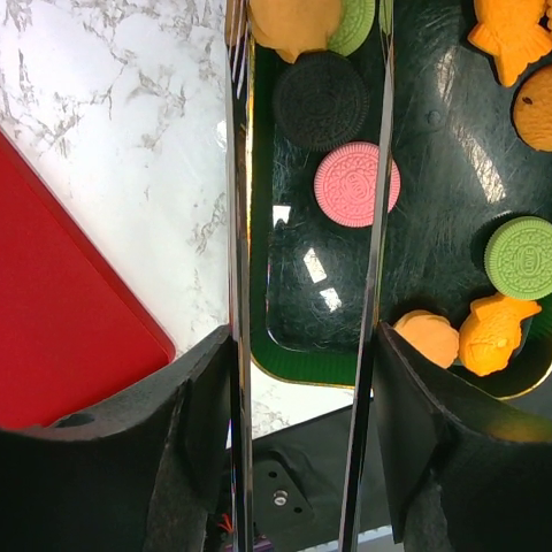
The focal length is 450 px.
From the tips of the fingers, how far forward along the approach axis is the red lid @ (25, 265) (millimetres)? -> Approximately 97 mm.
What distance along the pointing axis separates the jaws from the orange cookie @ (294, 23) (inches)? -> Approx. 4.9 in.
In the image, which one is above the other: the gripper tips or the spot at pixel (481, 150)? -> In the image, the spot at pixel (481, 150) is above the gripper tips.
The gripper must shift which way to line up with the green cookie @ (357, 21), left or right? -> Right, as far as I can tell.
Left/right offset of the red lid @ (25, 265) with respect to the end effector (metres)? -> It's 0.167 m left.
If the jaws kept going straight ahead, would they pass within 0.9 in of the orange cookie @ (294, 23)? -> No.
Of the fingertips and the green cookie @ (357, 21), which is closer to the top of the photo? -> The green cookie @ (357, 21) is closer to the top edge than the fingertips.
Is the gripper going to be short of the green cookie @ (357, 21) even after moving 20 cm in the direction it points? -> No.
